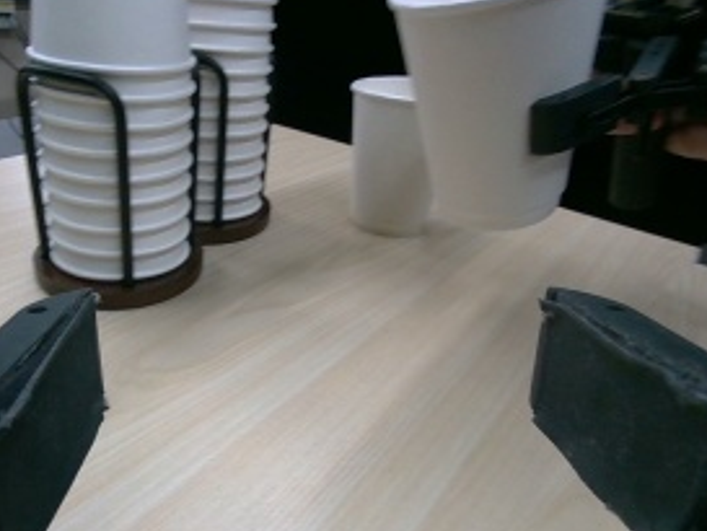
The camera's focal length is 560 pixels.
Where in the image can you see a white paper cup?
(495, 102)
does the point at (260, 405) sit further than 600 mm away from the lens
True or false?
false
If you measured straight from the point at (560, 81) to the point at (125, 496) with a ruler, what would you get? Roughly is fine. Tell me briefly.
Just about 242 mm.
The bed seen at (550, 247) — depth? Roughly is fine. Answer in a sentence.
I don't see a bed.
